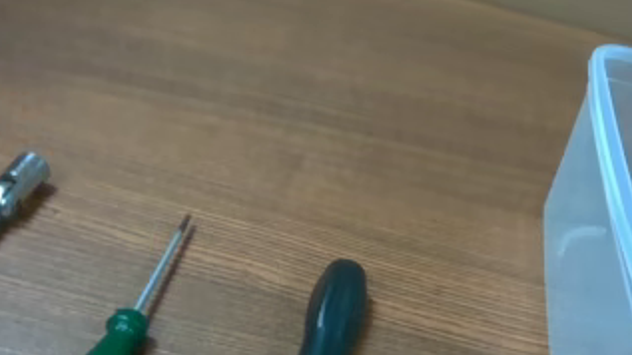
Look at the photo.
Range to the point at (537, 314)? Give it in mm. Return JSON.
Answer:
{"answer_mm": 294}
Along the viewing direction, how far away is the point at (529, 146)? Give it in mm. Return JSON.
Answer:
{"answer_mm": 402}
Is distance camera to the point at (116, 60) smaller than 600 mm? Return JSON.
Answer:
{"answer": true}
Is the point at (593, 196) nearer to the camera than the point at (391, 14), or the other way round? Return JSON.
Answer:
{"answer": "point at (593, 196)"}
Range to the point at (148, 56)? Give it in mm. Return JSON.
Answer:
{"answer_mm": 424}
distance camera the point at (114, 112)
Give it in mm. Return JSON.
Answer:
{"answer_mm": 373}
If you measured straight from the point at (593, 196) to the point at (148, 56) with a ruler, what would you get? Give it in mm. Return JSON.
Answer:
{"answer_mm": 287}
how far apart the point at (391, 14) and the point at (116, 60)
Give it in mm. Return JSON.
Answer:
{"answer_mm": 221}
